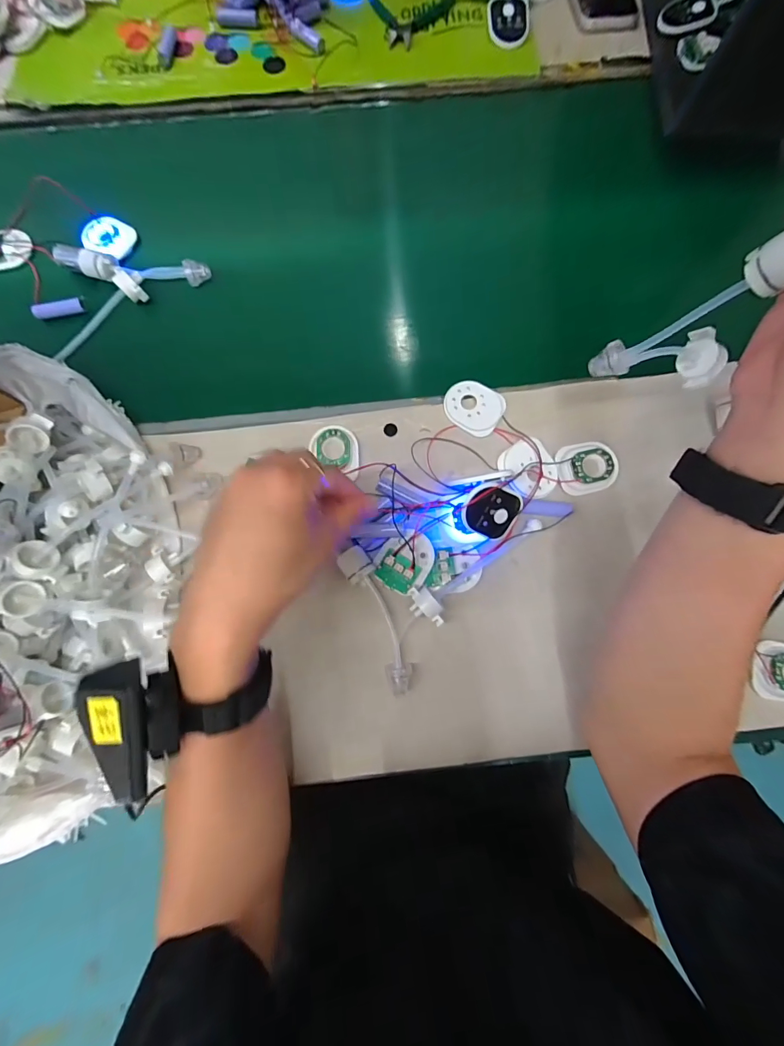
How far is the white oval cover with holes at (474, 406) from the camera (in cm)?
38.7
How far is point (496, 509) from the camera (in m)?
0.35
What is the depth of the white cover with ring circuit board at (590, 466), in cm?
37.6
